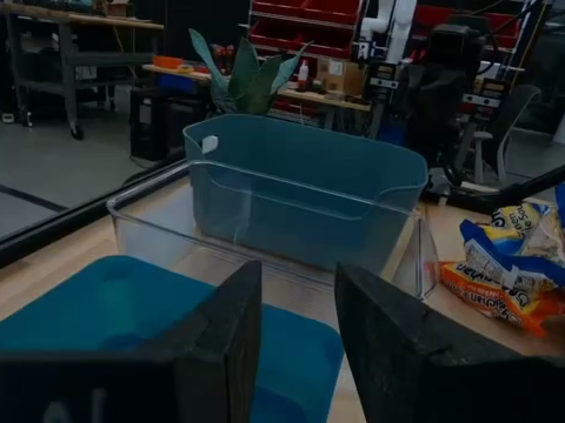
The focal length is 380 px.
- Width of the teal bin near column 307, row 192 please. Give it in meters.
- Approx. 0.229 meters
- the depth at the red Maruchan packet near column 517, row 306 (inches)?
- Approx. 14.2 inches
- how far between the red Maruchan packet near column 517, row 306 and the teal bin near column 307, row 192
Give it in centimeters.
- Approx. 22.8 centimeters
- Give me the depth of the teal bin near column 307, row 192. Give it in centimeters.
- Approx. 38.1 centimeters
